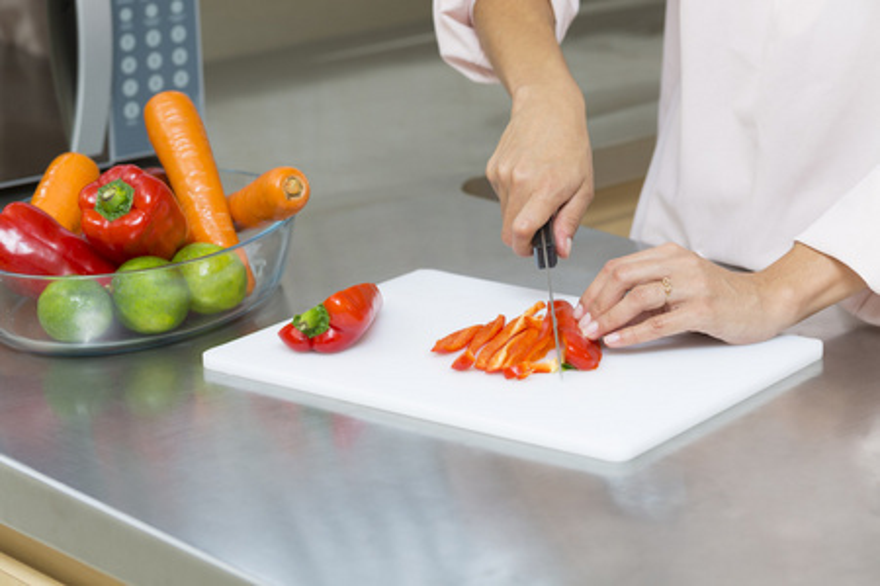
The true width of the red bell pepper near (132, 215) is 0.09 m.
The true width of the carrot near (192, 168) is 0.04 m.
The straight-line distance between the knife near (546, 264) and the red bell pepper near (132, 215) is 0.32 m.
Measured along its longest side, the chopped vegetable pile is about 0.12 m.
The red bell pepper near (132, 215) sits 1.59 m from the camera.
At its longest, the white cutting board measures roughly 0.44 m.
